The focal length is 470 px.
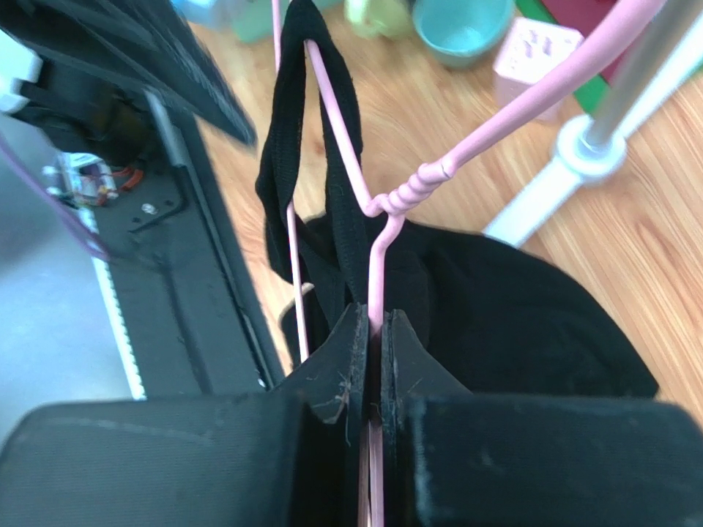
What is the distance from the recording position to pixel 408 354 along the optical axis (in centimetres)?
9.9

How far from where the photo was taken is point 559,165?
0.415m

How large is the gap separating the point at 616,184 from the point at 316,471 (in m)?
0.458

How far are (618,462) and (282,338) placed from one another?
44.8 cm

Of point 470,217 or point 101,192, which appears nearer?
point 470,217

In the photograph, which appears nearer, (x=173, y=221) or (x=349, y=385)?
(x=349, y=385)

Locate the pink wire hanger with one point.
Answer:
(511, 121)

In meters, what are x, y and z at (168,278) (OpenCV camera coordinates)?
(-0.189, 0.016, 0.503)

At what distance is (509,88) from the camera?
16.65 inches

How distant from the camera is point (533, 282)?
405mm

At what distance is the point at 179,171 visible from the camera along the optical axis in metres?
0.527

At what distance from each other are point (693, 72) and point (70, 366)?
686mm

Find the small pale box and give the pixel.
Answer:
(551, 53)

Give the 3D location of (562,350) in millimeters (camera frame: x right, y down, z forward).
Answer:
(176, 72, 382)

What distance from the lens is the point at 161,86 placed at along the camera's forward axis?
0.158m

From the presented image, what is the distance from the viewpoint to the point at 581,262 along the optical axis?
41.5 centimetres

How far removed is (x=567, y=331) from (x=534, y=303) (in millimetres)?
35

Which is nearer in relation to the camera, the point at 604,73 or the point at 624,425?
the point at 624,425

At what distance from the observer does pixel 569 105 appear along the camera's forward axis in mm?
446
